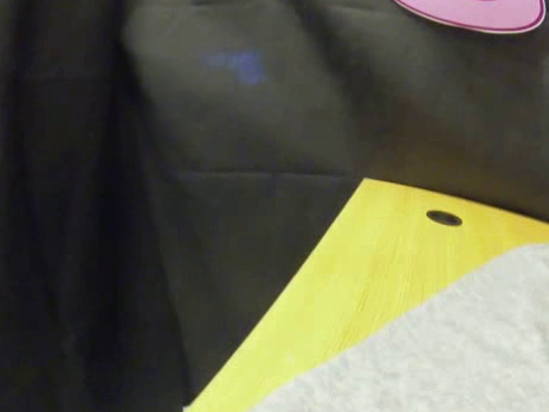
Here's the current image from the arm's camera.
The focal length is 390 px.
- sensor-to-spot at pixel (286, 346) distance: 245 millimetres
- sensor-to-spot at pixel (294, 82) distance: 603 millimetres
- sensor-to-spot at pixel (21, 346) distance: 342 millimetres
